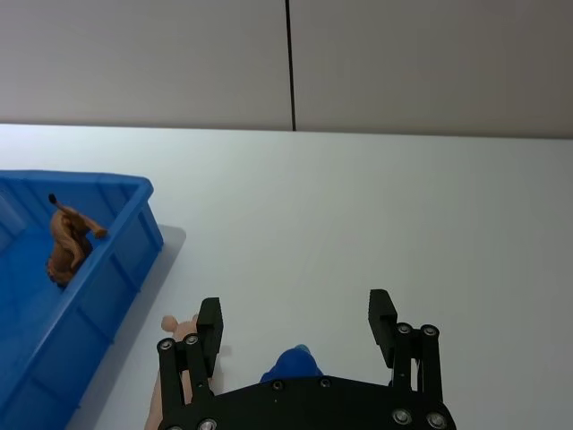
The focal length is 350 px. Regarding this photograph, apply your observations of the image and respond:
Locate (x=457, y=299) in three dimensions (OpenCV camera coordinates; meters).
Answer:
(0.139, 0.068, 0.283)

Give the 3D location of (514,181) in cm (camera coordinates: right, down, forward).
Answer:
(25.0, -3.7, 38.1)

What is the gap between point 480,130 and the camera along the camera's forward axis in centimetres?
44.2

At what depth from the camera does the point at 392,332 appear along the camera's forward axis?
15.1 cm

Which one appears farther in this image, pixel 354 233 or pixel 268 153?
pixel 268 153

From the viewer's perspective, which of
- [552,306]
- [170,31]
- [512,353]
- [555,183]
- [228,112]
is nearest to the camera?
[512,353]

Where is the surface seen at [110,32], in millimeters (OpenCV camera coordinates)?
(-214, -225, 430)

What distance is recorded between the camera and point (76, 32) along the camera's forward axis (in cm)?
43.6

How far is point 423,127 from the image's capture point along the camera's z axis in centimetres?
45.3

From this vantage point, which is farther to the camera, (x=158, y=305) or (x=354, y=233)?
(x=354, y=233)

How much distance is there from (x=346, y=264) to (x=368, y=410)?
21.6cm

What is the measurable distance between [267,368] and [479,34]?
0.389 m

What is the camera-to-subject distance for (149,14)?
0.408 m

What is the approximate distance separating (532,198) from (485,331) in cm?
17.8

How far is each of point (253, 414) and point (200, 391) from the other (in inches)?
1.21

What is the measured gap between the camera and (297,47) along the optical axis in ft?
1.342

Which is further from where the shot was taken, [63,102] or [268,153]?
[63,102]

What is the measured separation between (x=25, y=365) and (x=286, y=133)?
0.371 m

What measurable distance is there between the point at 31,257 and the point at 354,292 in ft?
0.998

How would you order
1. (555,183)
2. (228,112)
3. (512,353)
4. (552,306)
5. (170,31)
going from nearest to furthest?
1. (512,353)
2. (552,306)
3. (555,183)
4. (170,31)
5. (228,112)

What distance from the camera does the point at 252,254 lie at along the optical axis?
32.9 cm

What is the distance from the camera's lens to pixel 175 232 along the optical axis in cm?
35.6

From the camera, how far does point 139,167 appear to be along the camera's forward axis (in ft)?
1.444
